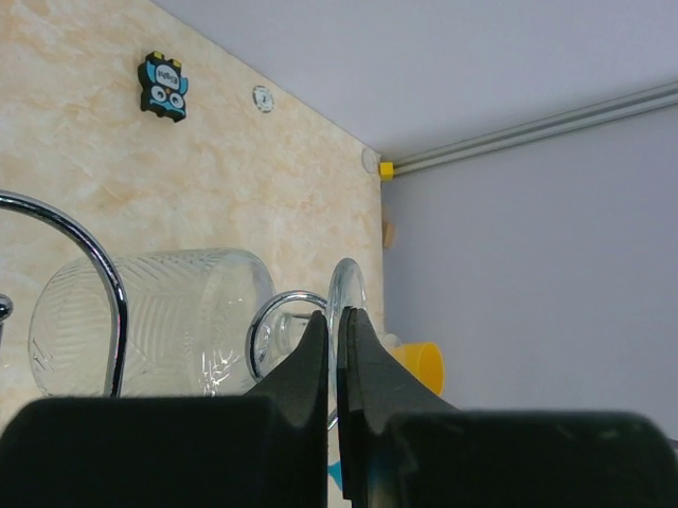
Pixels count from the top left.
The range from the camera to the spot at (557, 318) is 0.765 meters.
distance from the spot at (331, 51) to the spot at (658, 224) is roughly 0.566 meters
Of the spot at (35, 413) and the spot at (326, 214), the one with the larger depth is the spot at (326, 214).
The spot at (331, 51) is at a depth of 0.635 meters.
